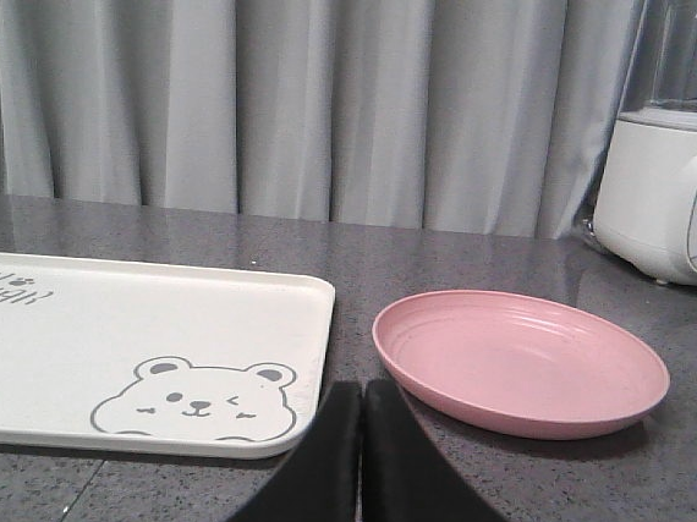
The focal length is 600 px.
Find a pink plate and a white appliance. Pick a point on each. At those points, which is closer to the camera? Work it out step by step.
Pink plate: pixel (520, 361), depth ≈ 44.5 cm
White appliance: pixel (690, 197), depth ≈ 60.1 cm
Depths: 44.5 < 60.1
Closer: pink plate
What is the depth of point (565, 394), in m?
0.404
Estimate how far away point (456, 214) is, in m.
0.835
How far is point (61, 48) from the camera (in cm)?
78.8
